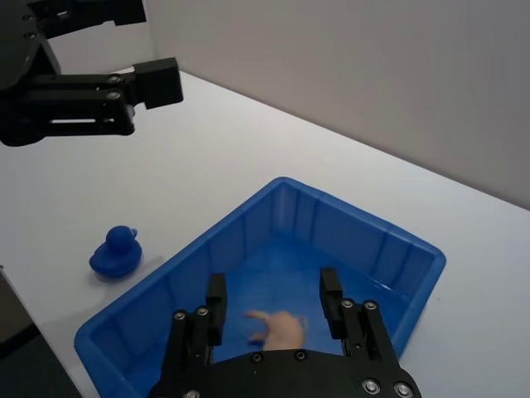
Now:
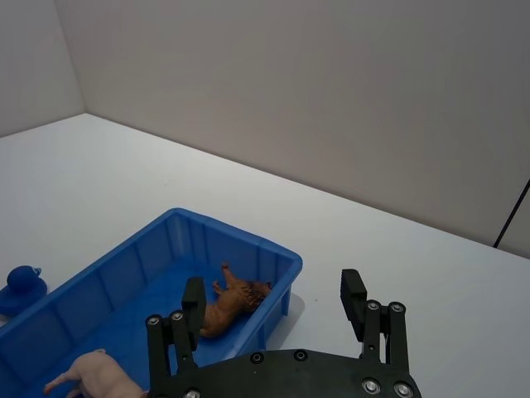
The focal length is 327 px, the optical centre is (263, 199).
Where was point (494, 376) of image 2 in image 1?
out of view
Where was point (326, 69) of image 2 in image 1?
[469, 22]
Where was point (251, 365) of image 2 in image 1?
on the gripper
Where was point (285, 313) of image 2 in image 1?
[406, 311]
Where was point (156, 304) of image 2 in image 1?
[259, 282]
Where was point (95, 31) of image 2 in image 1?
out of view
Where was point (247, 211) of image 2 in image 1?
[343, 185]
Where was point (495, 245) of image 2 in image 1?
out of view
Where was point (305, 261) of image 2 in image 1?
hidden
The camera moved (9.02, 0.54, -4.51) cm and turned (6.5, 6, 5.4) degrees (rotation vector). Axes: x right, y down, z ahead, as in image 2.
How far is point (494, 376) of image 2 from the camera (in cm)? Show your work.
In image 1: out of view, so can't triangulate
Depth: about 29.9 cm
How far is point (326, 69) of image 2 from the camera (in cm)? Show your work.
In image 1: (469, 22)
Lens distortion: small
Corrected for the turn = (469, 22) rotated by (-6.5, -6, -5.4) degrees = (401, 60)
Shift in x = 401 - 326 = 75 px
Pixels from centre = 401 - 263 = 138 px
Depth = (focal length * move right - pixels from centre * move ahead) / shift = (327 * 9.02 - 138 * (-4.51)) / 75 = (2949.54 - (-622.38)) / 75 = 3571.92 / 75 = 47.6 cm
